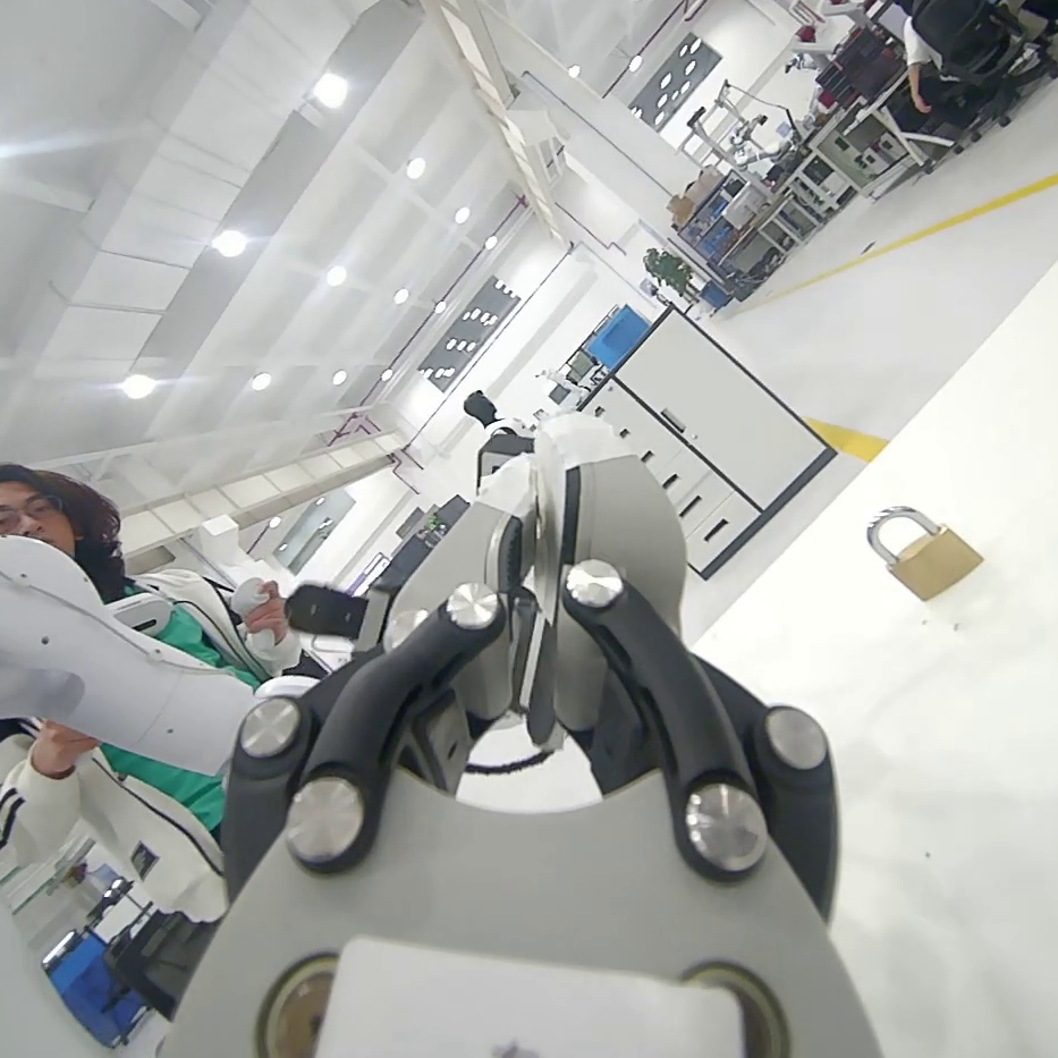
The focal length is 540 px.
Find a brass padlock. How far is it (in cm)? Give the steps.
Location: (937, 560)
Endpoints: (895, 575), (940, 526)
Size in pixels = √((940 - 895)² + (575 - 526)²) = 67 px
Real size ≈ 4.1 cm
Depth = focal length · real size / size in pixels = 540 · 4.1 / 67 = 33.0 cm
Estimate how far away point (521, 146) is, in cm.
541.4
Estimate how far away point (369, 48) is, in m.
3.64
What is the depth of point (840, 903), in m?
0.25
